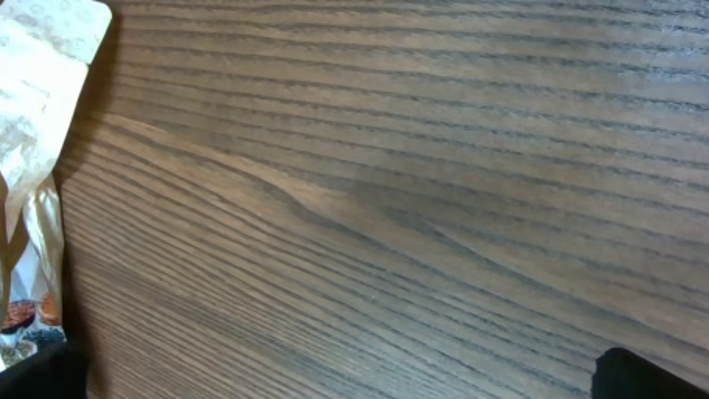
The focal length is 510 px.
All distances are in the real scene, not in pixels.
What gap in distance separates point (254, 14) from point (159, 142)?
2.85 inches

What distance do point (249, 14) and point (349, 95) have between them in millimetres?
53

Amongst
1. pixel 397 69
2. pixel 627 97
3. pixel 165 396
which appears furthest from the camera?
pixel 165 396

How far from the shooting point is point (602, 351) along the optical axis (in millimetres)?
168

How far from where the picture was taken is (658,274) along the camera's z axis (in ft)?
0.518

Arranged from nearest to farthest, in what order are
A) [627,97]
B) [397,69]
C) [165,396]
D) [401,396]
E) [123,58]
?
[627,97]
[397,69]
[401,396]
[123,58]
[165,396]

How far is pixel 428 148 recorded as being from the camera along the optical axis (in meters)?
0.178

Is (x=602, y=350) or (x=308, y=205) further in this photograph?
(x=308, y=205)

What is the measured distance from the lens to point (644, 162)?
15.4 cm

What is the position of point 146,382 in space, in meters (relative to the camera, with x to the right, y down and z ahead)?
(-0.104, 0.092, 0.253)

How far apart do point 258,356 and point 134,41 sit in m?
0.149

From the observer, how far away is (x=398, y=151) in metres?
0.182

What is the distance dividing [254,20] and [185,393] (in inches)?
6.93

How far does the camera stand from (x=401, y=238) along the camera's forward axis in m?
0.188

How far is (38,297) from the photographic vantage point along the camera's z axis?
0.239 metres

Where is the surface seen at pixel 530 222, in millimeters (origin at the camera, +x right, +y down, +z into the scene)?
(59, 8, 170)

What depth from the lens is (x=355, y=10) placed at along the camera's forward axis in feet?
0.587

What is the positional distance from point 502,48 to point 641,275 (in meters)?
0.085

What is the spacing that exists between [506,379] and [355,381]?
0.060 meters

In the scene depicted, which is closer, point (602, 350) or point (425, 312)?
point (602, 350)

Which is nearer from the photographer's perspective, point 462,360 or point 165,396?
point 462,360

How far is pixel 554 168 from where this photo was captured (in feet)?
0.537

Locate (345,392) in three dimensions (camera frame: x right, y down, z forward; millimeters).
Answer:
(-4, 79, 210)
